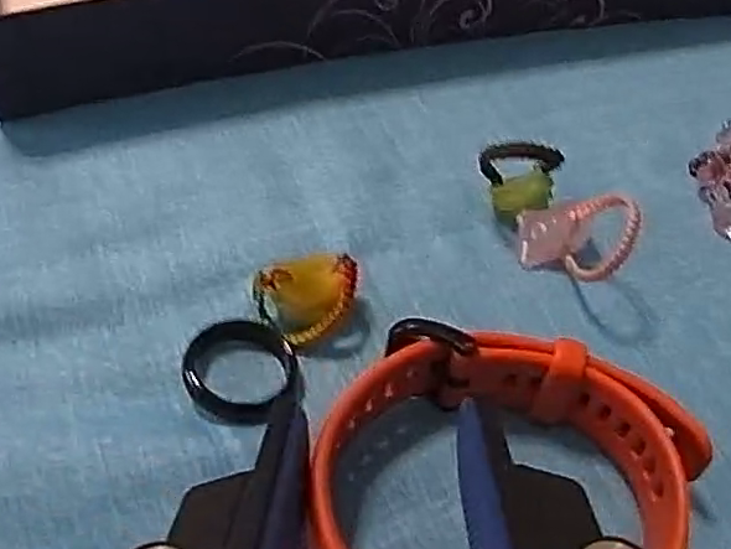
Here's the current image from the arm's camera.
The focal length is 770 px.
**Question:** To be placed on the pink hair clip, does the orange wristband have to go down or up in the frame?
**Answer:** up

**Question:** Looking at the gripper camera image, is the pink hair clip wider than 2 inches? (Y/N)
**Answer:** N

